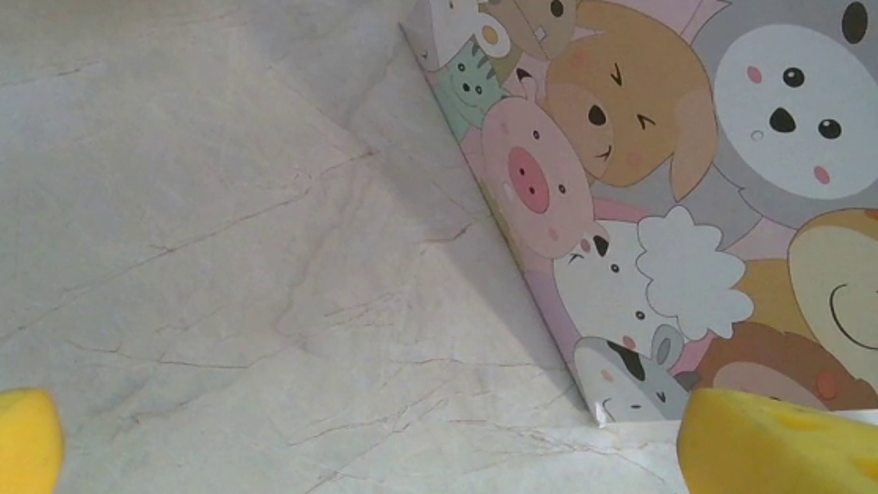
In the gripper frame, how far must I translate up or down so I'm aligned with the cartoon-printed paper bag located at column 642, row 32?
up: 33 mm
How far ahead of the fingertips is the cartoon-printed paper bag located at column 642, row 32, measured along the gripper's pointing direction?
127 mm
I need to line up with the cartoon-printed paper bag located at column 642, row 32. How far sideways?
right: 87 mm
